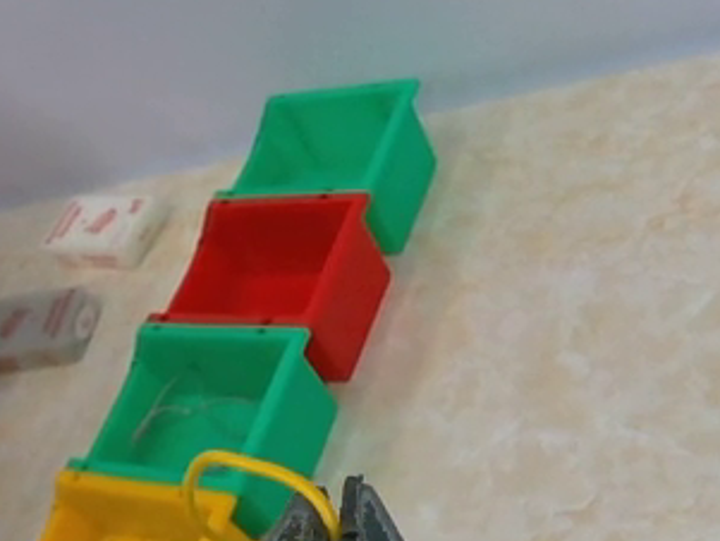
Prompt: what's the real distance pixel (209, 386) to pixel (376, 535)
Answer in a sentence.
Response: My estimate is 58.7 centimetres.

Prompt: Calculate the distance from pixel (312, 223) to pixel (345, 525). Answer in a sentence.
Response: I'd say 58.6 centimetres.

Prompt: I need to know if pixel (312, 223) is closer than 150 centimetres to the camera. True or false?
Response: true

